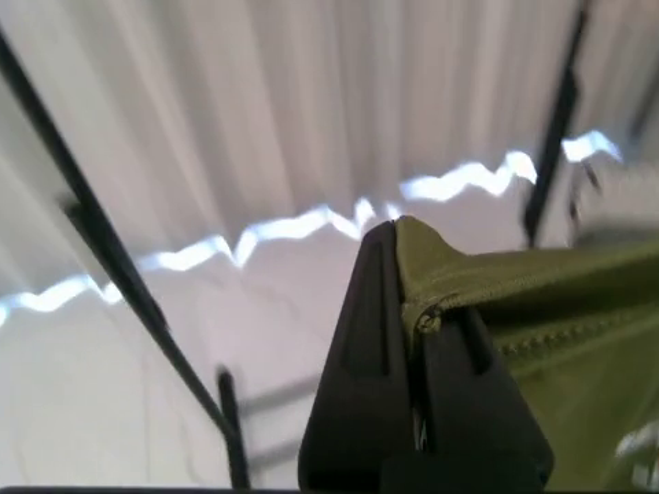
Operator: Depth estimate for the spot at pixel x=640, y=125, please. No need to be exact.
Robot: roughly 5 ft
Operator: Assess if the spot at pixel x=426, y=196 is at a larger distance from the camera than the spot at pixel x=279, y=89. True or false?
Robot: true
Operator: At what distance from the camera does the spot at pixel x=341, y=181 appear? No need to be exact.
Robot: roughly 5 ft
